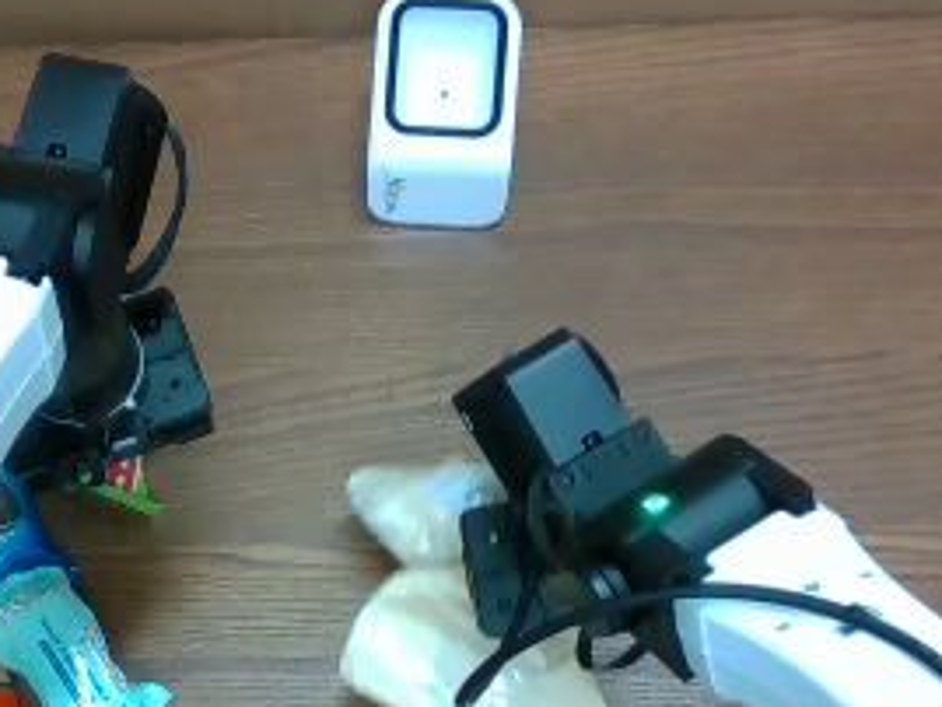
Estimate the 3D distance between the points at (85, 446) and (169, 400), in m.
0.044
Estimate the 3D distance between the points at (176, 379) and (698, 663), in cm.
28.8
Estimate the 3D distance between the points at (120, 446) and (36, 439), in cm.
3.9
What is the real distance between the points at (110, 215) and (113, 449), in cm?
17.3
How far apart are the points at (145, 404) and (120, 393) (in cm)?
3.2
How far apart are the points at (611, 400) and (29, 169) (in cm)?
24.5
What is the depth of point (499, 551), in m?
0.766
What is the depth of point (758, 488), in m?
0.581
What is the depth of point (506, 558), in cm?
76.6
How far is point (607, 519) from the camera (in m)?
0.593
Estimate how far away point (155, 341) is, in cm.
75.3
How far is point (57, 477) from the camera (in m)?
0.770
